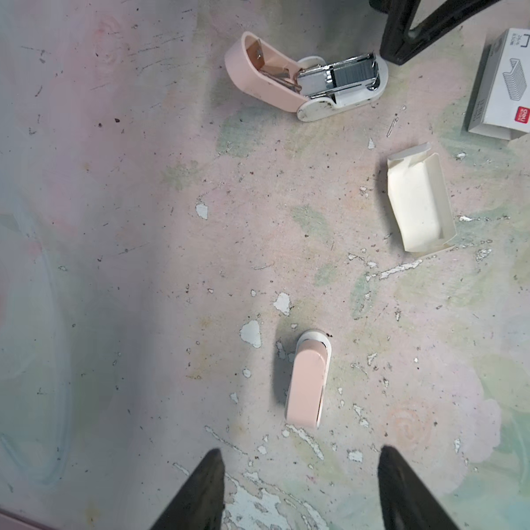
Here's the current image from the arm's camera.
I need to center on the empty card tray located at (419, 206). Shift left or right?
Right
How long is a straight line from the fingertips to the white sleeve? (in centimeters)
23.9 centimetres
how far do my fingers have to go to hit the staples, each way
(in centimeters)
Right 3.7 centimetres, up 11.9 centimetres, forward 16.9 centimetres
